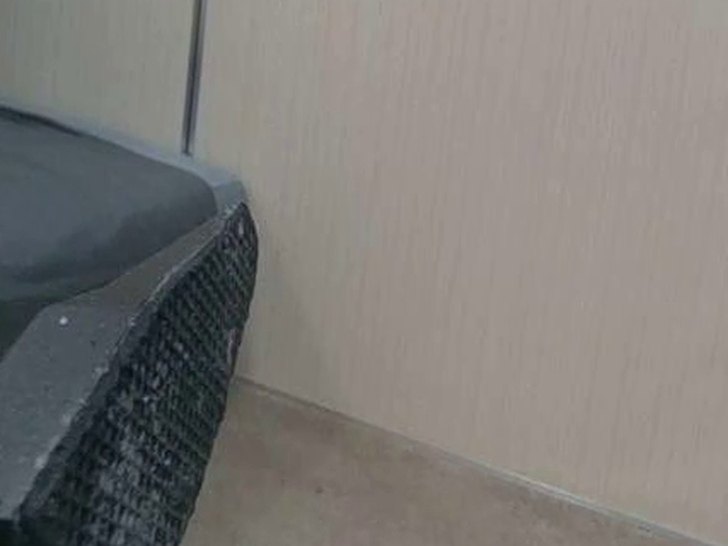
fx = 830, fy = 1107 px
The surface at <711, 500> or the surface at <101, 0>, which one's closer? The surface at <711, 500>
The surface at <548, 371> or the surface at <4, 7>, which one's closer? The surface at <548, 371>
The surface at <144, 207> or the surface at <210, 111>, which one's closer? The surface at <144, 207>
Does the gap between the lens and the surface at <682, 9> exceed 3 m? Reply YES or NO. NO
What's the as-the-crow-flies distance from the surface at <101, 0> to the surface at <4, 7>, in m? 0.20 m
